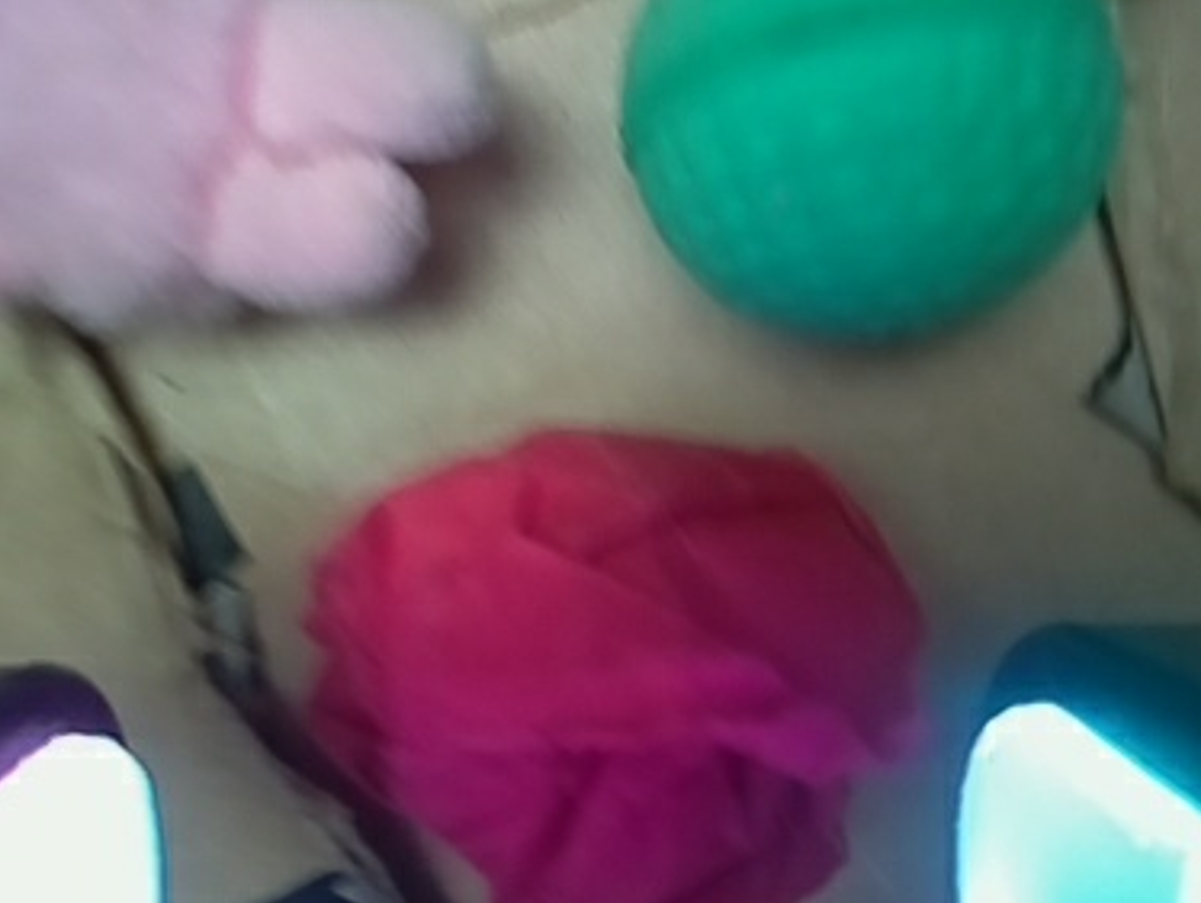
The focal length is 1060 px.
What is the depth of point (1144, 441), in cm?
10.4
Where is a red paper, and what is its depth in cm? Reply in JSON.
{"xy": [621, 708], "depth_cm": 6.7}
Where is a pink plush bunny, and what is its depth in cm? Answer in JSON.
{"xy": [81, 59], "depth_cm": 8.8}
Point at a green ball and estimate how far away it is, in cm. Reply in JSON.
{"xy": [871, 101], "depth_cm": 7.3}
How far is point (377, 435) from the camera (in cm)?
11.6
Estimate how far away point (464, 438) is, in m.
0.12
